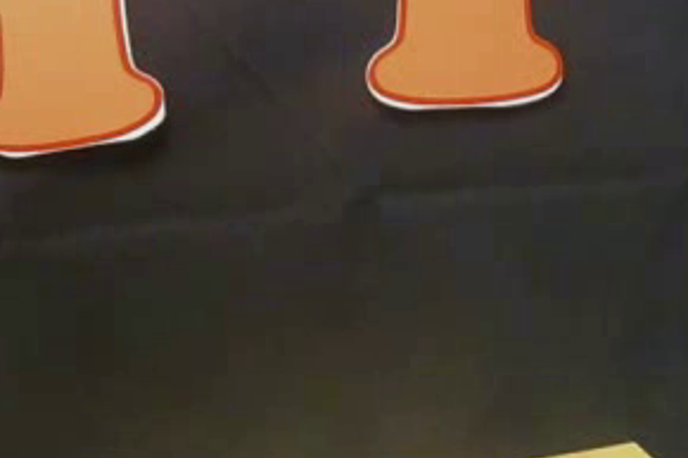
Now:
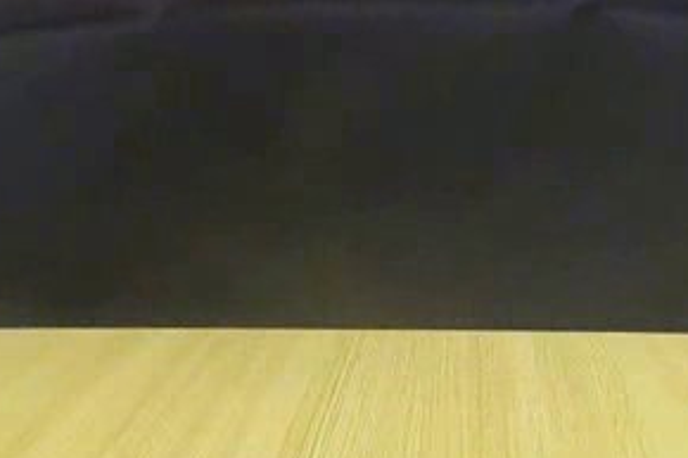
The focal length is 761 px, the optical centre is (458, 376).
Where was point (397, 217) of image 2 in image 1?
[219, 405]
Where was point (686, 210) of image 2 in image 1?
[475, 360]
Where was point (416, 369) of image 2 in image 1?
out of view
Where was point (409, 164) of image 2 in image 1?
[221, 358]
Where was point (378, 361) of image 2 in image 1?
out of view
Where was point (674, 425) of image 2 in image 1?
out of view
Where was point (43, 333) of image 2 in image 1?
out of view
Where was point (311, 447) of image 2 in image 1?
out of view
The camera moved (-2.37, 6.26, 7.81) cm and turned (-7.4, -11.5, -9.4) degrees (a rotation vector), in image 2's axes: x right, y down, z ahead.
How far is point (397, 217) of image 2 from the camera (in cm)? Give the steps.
Same point in image 1: (219, 405)
Lens distortion: too large to triangulate
Depth by eye ≈ 58.8 cm
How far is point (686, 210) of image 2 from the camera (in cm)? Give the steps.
Same point in image 1: (475, 360)
Lens distortion: too large to triangulate
Depth by eye ≈ 57.9 cm
